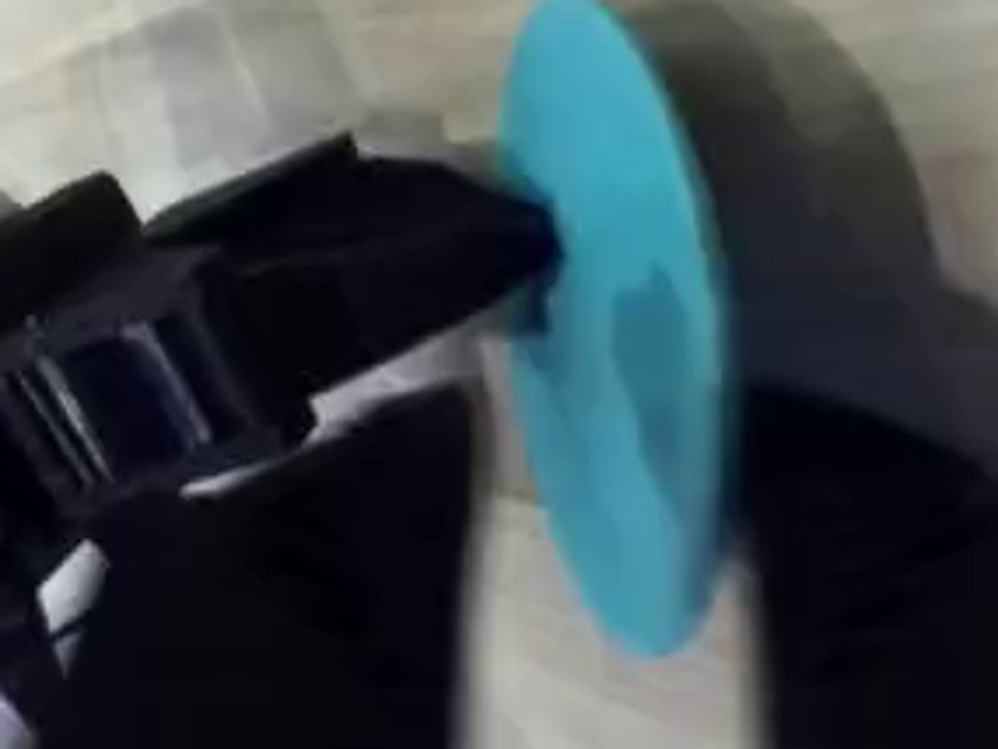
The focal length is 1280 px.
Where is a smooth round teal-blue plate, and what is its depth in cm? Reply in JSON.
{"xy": [625, 330], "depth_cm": 21.4}
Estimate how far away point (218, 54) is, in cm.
37.0
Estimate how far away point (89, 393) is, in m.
0.23
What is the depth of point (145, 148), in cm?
43.6
